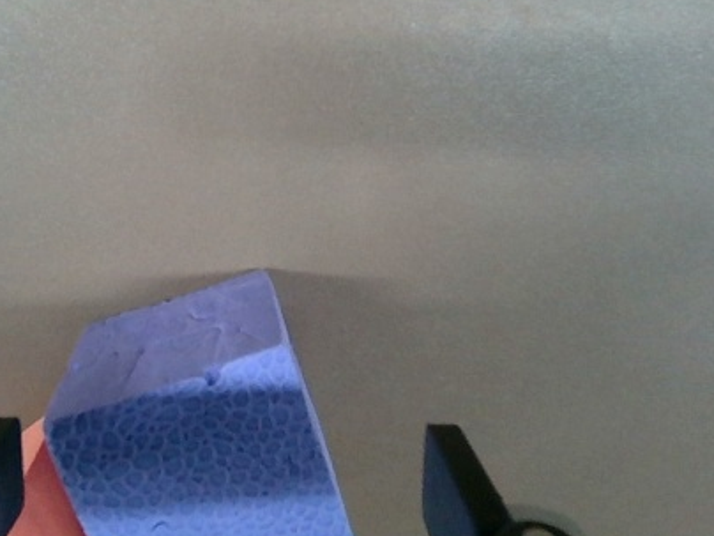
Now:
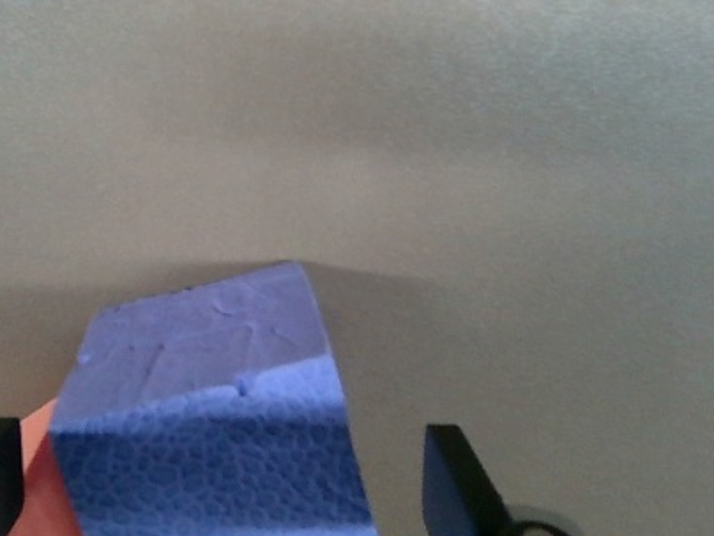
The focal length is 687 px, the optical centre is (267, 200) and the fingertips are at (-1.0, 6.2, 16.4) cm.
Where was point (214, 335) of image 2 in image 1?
[188, 337]
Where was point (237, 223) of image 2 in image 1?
[212, 237]
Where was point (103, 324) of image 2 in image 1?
[91, 337]
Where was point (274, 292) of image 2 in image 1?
[242, 297]
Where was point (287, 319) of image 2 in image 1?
[251, 318]
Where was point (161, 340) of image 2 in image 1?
[142, 345]
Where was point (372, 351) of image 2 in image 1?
[338, 347]
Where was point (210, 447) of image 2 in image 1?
[186, 434]
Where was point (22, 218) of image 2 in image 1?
[13, 245]
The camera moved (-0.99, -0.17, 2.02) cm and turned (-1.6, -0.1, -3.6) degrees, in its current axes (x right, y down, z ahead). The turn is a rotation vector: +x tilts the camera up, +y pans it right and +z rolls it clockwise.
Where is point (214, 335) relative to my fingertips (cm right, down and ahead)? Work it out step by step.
Match in image 1: (188, 337)
Lens distortion: small
Corrected for the turn = (188, 337) rotated by (1.6, 0.1, 3.6) degrees = (182, 312)
Shift in x = 182 − 214 = -32 px
Pixels from centre = 182 − 267 = -85 px
Depth = (focal length × move right − pixels from centre × move ahead) ÷ shift = (687 × (-0.99) − (-85) × 2.02) ÷ (-32) = (-680.13 − (-171.7)) ÷ (-32) = -508.43 ÷ (-32) = 15.9 cm
Right of the camera = (x − centre x) × depth ÷ focal length = (214 − 267) × 15.9 ÷ 687 = -1.2 cm
Down from the camera = (y − centre y) × depth ÷ focal length = (335 − 200) × 15.9 ÷ 687 = 3.1 cm
From the fingertips = (right, down, depth) − fingertips = (-1.2, 3.1, 15.9) − (-1.0, 6.2, 16.4) = (-0.2, -3.1, -0.5) cm
Between the fingers? no
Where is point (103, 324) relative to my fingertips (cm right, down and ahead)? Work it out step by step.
Match in image 1: (91, 337)
Lens distortion: small
Corrected for the turn = (91, 337) rotated by (1.6, 0.1, 3.6) degrees = (86, 306)
Shift in y = 306 − 324 = -18 px
Pixels from centre = 306 − 200 = 106 px
Depth = (focal length × move down − pixels from centre × move ahead) ÷ shift = (687 × (-0.17) − 106 × 2.02) ÷ (-18) = (-116.79 − 214.12) ÷ (-18) = -330.91 ÷ (-18) = 18.4 cm
Right of the camera = (x − centre x) × depth ÷ focal length = (103 − 267) × 18.4 ÷ 687 = -4.4 cm
Down from the camera = (y − centre y) × depth ÷ focal length = (324 − 200) × 18.4 ÷ 687 = 3.3 cm
From the fingertips = (right, down, depth) − fingertips = (-4.4, 3.3, 18.4) − (-1.0, 6.2, 16.4) = (-3.4, -2.9, 2.0) cm
Between the fingers? no
